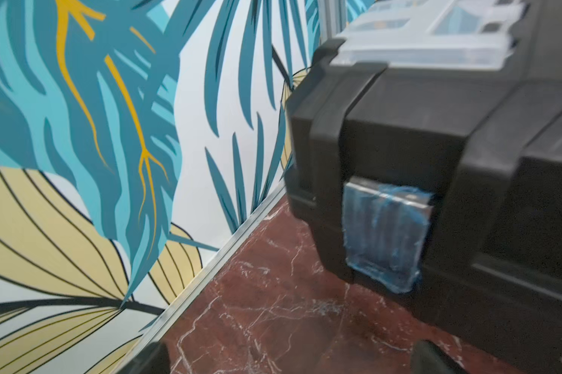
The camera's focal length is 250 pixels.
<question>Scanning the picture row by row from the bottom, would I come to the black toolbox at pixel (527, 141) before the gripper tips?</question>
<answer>no</answer>
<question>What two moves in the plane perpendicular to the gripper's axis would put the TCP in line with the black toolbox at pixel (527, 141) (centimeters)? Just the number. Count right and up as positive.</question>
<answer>8.4, 6.7</answer>
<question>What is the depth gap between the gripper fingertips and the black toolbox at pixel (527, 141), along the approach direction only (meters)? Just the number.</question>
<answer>0.027</answer>
